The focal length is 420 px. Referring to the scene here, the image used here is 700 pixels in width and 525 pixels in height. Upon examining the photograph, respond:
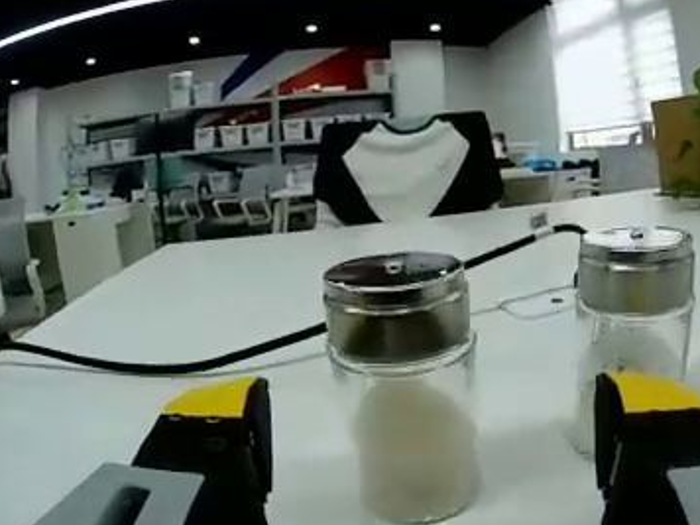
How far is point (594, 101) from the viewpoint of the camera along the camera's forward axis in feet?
9.703

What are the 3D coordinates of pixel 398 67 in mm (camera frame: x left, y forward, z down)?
(-530, 4636, -2365)

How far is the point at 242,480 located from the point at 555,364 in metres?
0.193

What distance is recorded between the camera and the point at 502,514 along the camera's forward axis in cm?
11.9

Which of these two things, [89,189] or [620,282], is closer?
[620,282]

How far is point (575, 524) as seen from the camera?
0.103 metres

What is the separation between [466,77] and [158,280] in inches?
206.53

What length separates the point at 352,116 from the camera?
15.287 feet

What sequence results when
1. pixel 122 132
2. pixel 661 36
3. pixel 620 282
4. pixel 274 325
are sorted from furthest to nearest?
pixel 122 132
pixel 661 36
pixel 274 325
pixel 620 282

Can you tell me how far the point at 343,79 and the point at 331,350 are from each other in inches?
205.06

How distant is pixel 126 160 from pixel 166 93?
0.991 metres

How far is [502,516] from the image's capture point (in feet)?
0.387

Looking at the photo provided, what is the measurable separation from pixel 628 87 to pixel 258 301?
336.3 cm

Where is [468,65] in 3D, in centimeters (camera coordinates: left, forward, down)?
(-150.1, 481.1, -256.7)

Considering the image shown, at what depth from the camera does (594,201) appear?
833mm

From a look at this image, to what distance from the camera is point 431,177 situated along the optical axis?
96.6 cm

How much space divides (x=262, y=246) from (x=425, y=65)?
474.3 centimetres

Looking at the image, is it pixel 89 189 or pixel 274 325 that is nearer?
pixel 274 325

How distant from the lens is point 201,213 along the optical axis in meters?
4.371

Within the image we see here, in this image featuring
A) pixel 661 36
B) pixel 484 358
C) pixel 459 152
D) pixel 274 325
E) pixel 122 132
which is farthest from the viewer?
pixel 122 132

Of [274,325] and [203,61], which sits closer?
[274,325]

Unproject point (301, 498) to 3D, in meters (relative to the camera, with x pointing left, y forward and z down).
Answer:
(0.023, 0.143, 0.092)

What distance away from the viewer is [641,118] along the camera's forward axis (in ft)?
7.970
